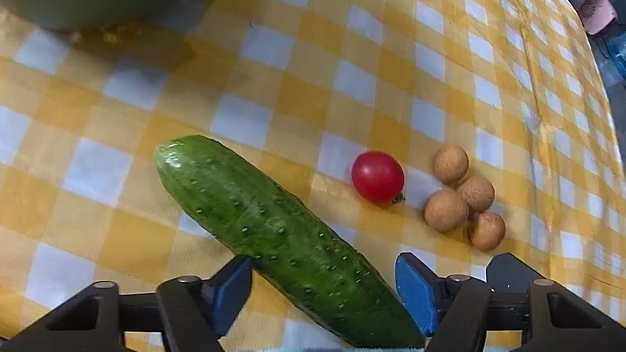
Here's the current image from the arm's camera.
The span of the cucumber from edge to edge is 32 millimetres.
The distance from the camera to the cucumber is 147 millimetres.
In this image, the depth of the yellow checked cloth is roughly 280 millimetres.
